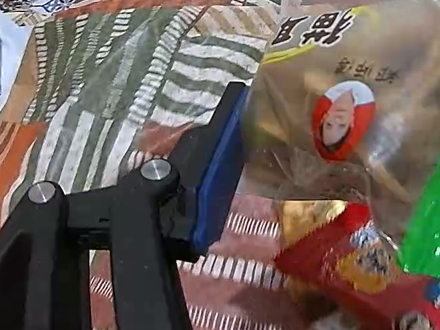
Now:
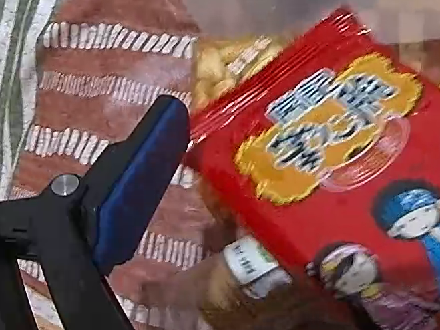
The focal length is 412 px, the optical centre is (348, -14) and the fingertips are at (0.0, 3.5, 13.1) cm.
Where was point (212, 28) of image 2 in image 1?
[294, 182]
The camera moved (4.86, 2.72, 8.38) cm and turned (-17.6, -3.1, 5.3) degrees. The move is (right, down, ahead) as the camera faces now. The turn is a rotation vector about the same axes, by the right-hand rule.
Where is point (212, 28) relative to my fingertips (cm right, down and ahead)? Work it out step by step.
In image 1: (294, 182)
Lens distortion: significant, but it mostly cancels in the depth
With the camera's turn undone = (294, 182) rotated by (17.6, 3.1, -5.3) degrees = (332, 45)
Disparity in x = 332 - 212 = 120 px
Pixels from centre = 332 - 348 = -16 px
Depth = (focal length × move right - pixels from centre × move ahead) / disparity = (412 × 4.86 - (-16) × 8.38) / 120 = (2002.32 - (-134.08)) / 120 = 2136.4 / 120 = 17.8 cm
Right of the camera ≈ -6.1 cm
Down from the camera ≈ 1.9 cm
From the fingertips = (right, down, depth) - fingertips = (-6.1, 1.9, 17.8) - (0.0, 3.5, 13.1) = (-6.1, -1.6, 4.7) cm
Between the fingers? no
